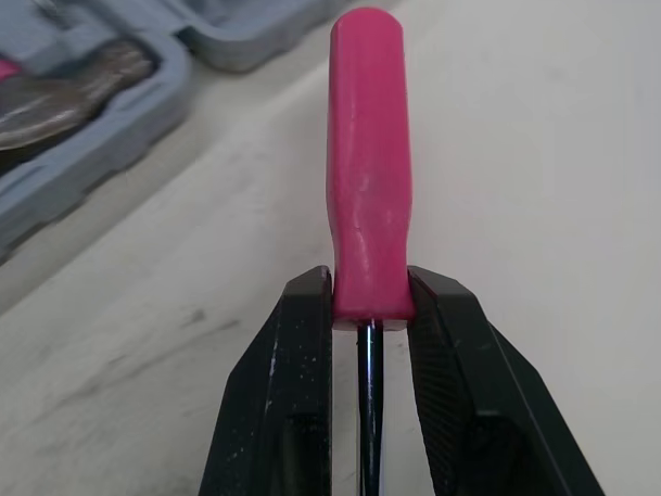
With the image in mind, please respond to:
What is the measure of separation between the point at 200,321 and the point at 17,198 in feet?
0.194

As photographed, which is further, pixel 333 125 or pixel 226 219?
pixel 226 219

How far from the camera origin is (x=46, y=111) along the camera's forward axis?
0.124m

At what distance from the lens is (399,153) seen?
102mm

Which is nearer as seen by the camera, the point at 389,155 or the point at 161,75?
the point at 389,155

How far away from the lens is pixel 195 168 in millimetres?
143

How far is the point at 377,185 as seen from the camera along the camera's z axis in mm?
98

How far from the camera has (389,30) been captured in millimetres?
110

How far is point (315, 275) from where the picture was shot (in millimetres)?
94

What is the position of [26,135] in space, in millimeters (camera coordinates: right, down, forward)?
(-87, -32, 121)

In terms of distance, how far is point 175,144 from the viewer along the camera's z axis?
5.61 inches

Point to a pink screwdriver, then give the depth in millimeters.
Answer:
(367,200), 97 millimeters

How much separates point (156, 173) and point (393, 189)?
8.3 centimetres

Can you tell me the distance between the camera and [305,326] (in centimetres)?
7.2

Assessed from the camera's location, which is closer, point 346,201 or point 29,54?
point 346,201

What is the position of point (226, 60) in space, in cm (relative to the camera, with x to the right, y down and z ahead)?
(-3.7, -6.6, 14.9)

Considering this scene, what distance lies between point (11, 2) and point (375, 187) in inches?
5.37

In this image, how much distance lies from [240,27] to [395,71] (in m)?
0.066
